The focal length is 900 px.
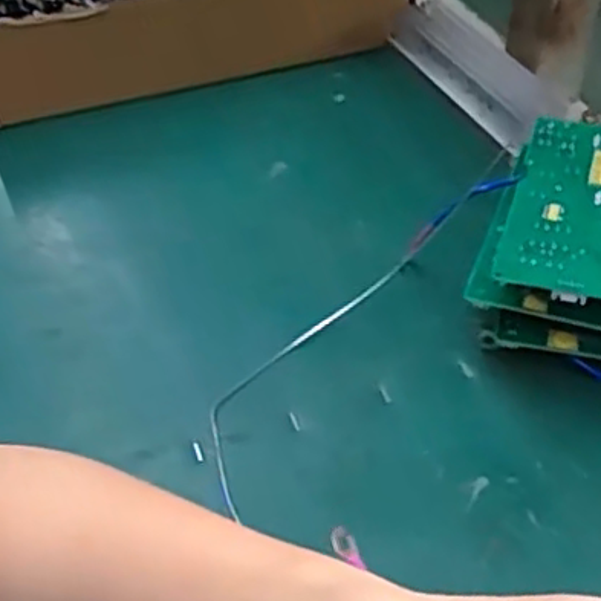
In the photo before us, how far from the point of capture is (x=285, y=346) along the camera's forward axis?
0.455m

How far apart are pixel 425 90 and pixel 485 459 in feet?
0.950

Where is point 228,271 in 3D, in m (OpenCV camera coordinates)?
(-0.038, -0.015, 0.497)

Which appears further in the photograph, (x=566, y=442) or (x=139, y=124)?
(x=139, y=124)

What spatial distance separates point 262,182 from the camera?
1.814 feet

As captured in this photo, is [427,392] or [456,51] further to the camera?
[456,51]

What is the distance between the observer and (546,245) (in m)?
0.402

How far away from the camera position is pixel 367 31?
2.089ft

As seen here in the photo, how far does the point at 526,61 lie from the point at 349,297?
8.62 inches

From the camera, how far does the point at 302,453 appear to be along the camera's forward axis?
0.415 metres

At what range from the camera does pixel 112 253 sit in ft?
1.651

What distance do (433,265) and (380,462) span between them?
134 mm

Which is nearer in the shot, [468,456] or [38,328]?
[468,456]

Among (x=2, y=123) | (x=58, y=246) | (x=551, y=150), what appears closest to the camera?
(x=551, y=150)

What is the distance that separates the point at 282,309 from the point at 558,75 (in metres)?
0.258

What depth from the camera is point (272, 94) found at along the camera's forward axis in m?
0.616

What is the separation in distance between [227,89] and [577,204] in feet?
0.919

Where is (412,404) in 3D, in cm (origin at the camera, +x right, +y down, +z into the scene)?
(5.5, 5.1, 43.0)

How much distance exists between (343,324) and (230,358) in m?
0.060

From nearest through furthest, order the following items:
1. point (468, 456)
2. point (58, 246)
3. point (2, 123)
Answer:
1. point (468, 456)
2. point (58, 246)
3. point (2, 123)

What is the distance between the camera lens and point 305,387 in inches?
17.20

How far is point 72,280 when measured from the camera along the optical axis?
48.8 centimetres

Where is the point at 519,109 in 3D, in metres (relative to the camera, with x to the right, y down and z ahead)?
(0.140, -0.122, 0.574)
